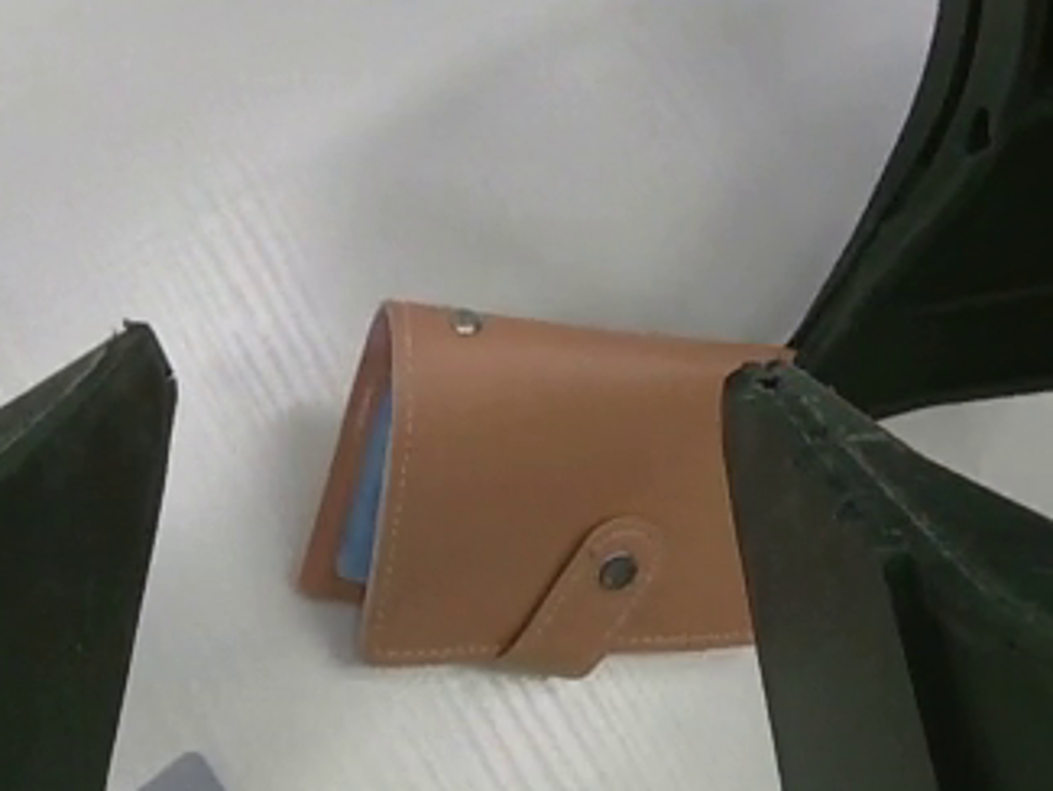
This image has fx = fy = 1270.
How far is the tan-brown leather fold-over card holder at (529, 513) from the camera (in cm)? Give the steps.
True size: about 7.6 cm
Edge pixels: (518, 670), (560, 326)
Size in pixels = sqrt((560 - 518)^2 + (670 - 326)^2) = 347 px
Distance from the camera = focal length * true size / size in pixels = 1270 * 7.6 / 347 = 27.8 cm
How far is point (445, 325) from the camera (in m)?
0.254
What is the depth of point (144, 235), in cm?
28.8
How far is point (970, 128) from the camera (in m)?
0.238
